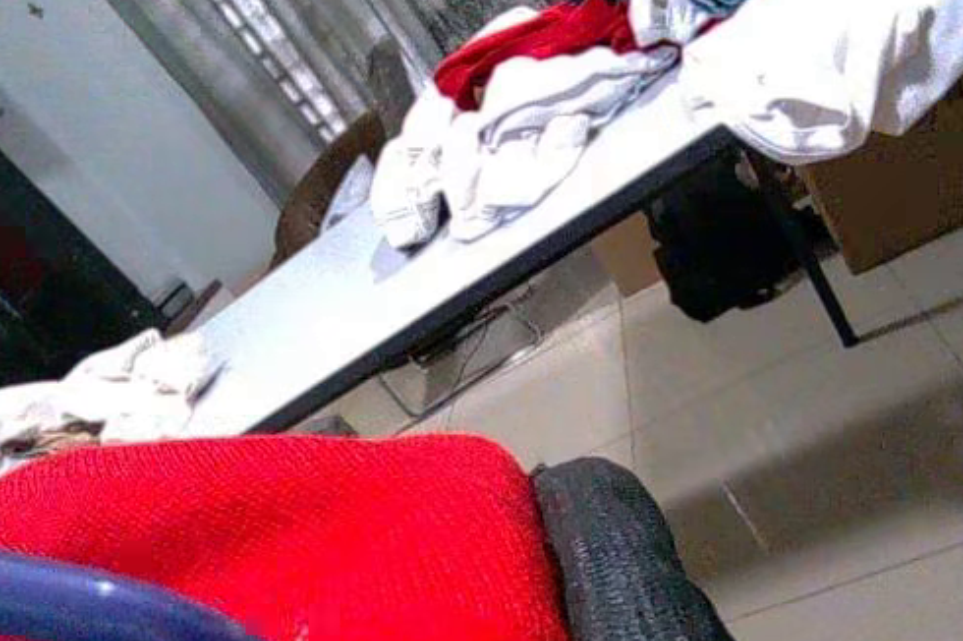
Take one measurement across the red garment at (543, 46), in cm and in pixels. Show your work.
True size ≈ 18.8 cm
Edge pixels: (437, 86), (626, 15)
Apparent size = √((626 − 437)² + (86 − 15)²) = 202 px
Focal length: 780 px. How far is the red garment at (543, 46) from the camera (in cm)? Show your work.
Depth = focal length × true size / apparent size = 780 × 18.8 / 202 = 72.6 cm
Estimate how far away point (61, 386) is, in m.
1.082
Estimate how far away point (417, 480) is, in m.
0.075
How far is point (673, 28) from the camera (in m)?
0.660
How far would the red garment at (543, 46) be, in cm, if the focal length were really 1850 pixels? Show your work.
Depth = focal length × true size / apparent size = 1850 × 18.8 / 202 = 172.2 cm
